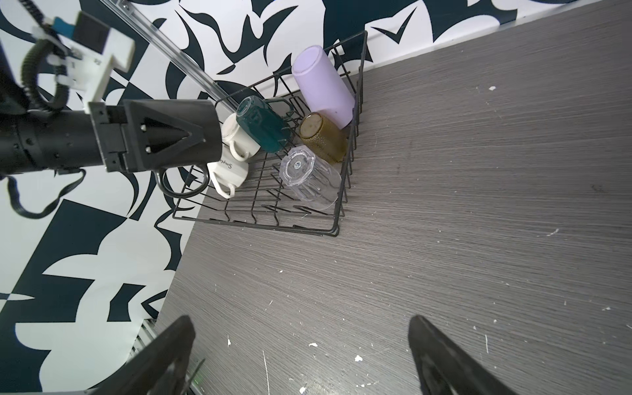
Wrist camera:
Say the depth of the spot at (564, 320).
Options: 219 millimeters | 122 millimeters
219 millimeters
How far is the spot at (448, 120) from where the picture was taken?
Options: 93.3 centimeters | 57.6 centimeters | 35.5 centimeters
35.5 centimeters
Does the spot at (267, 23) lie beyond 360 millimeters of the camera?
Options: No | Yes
Yes
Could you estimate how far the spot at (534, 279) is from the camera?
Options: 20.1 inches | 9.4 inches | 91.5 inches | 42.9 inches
9.4 inches
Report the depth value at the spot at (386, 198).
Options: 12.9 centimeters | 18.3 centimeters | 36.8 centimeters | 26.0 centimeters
36.8 centimeters
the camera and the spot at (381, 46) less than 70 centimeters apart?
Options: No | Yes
Yes
